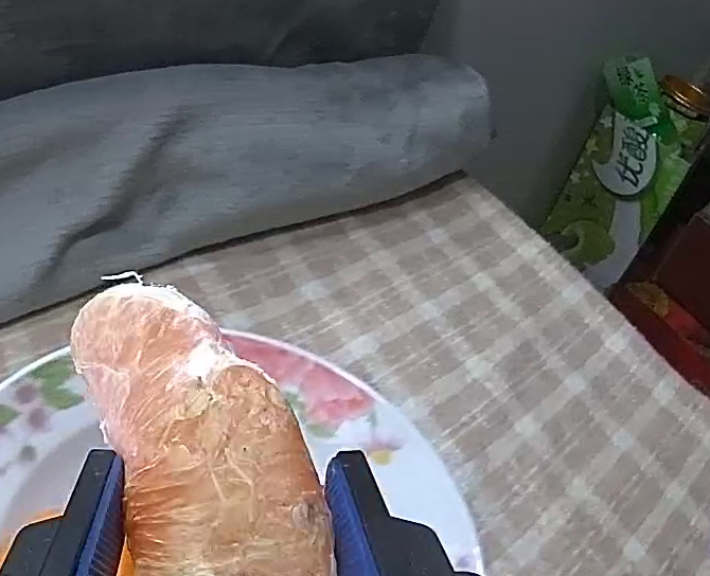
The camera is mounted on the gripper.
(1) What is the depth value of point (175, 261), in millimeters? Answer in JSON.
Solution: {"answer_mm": 300}
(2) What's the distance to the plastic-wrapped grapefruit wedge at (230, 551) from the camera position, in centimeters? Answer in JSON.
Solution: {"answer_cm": 10.2}
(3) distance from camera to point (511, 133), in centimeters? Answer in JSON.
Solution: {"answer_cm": 58.6}
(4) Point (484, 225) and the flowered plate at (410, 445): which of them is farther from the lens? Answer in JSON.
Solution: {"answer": "point (484, 225)"}
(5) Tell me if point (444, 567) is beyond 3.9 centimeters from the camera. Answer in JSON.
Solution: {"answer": true}
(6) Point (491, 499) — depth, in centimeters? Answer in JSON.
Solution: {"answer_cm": 25.7}
